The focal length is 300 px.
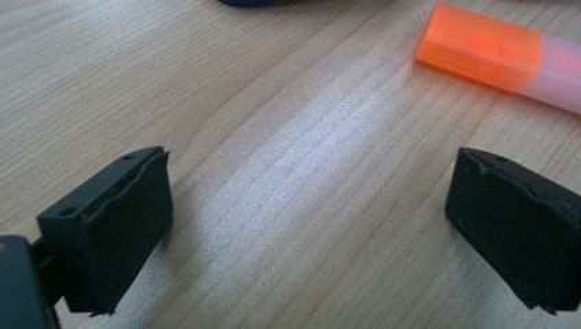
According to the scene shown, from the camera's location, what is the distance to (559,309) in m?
0.061

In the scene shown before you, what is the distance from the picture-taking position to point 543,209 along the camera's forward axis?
0.061 meters

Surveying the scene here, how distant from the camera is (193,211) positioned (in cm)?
9.8

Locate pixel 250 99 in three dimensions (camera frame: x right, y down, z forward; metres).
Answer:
(-0.016, -0.025, 0.116)

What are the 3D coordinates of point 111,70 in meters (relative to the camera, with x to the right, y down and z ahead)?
(-0.073, -0.038, 0.121)

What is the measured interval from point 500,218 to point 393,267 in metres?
0.033

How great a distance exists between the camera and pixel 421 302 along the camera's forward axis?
8.8 centimetres

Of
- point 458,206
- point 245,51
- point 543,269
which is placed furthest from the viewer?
point 245,51

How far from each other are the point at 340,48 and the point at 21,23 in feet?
0.459

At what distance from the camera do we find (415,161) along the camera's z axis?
10.6 centimetres

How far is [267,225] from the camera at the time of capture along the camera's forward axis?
9.6 cm

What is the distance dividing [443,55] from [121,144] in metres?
0.125

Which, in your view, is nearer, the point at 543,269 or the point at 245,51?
the point at 543,269

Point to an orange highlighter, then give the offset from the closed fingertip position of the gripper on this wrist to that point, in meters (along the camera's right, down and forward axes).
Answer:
(493,58), offset (0.064, -0.040, -0.005)

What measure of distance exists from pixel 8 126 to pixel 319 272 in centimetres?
12.5

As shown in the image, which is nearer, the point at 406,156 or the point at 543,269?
the point at 543,269

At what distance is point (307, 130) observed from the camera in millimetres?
110

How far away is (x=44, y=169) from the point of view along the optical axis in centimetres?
10.4
